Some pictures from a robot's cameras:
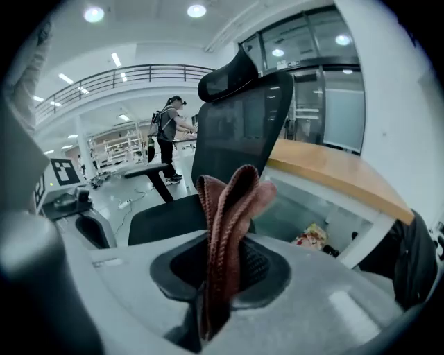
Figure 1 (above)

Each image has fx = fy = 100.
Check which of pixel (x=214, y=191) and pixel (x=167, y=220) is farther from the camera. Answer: pixel (x=167, y=220)
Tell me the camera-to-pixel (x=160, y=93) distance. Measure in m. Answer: 2.517 m
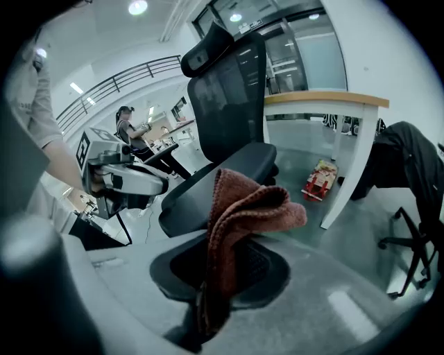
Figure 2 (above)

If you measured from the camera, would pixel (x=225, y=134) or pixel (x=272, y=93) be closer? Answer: pixel (x=225, y=134)
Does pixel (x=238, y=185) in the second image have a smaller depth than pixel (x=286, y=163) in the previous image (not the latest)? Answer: yes
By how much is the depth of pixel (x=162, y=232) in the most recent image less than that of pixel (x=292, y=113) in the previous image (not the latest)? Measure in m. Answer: 1.107 m
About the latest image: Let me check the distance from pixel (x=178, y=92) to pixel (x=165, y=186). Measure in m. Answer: 6.012 m
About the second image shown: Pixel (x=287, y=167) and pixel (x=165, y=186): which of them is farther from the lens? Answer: pixel (x=287, y=167)
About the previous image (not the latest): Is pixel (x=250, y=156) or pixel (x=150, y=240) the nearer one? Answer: pixel (x=250, y=156)
